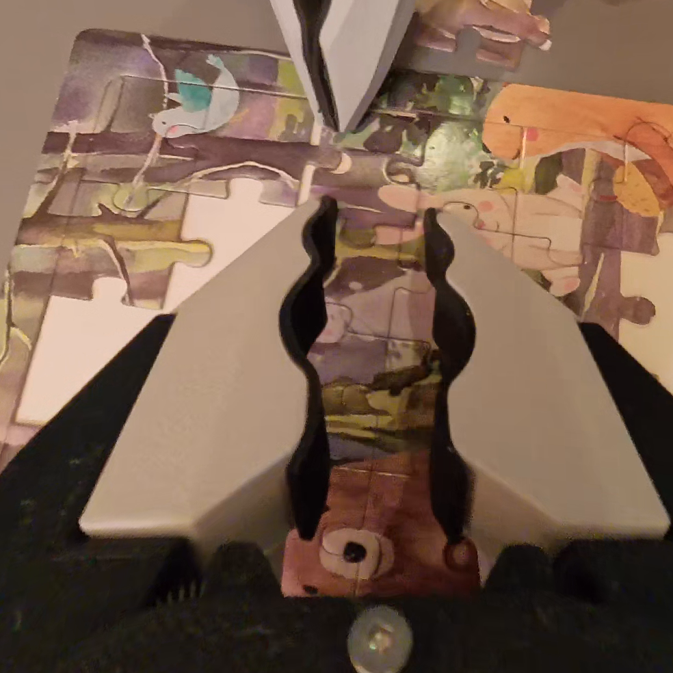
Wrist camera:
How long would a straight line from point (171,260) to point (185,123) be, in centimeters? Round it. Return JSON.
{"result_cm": 4}

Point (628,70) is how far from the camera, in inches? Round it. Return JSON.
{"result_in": 6}

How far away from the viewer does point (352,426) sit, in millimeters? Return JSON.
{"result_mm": 150}

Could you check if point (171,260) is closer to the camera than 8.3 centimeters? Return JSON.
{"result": false}

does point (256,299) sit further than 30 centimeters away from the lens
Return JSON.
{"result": false}

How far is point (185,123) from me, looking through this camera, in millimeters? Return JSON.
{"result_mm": 162}

